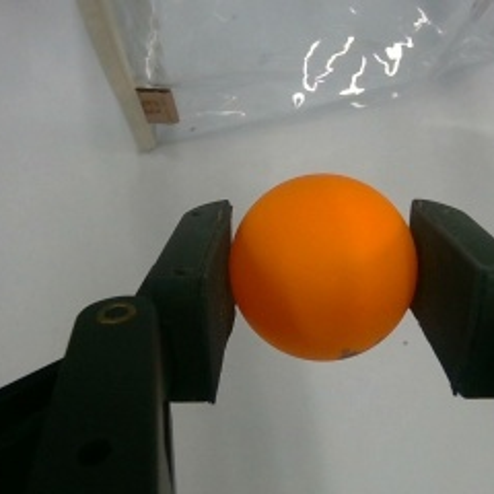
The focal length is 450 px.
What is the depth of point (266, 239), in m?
0.094
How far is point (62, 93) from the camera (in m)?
0.286
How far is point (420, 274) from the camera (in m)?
0.100
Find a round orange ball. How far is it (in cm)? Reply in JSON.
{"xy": [324, 266], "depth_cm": 8.9}
